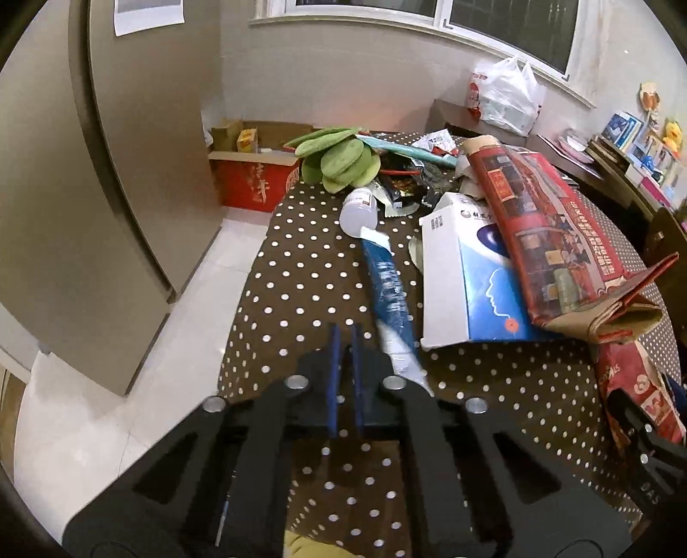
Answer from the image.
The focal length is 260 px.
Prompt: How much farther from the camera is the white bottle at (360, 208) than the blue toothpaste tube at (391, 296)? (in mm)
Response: 32 mm

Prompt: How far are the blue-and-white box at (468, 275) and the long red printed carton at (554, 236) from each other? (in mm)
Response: 62 mm

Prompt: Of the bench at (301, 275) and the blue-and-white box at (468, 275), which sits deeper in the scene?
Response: the bench

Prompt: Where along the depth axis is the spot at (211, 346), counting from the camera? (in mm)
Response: 799 mm

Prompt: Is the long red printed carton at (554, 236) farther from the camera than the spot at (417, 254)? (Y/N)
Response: N

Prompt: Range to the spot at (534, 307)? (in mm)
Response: 105 mm

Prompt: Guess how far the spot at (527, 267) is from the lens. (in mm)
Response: 117 mm

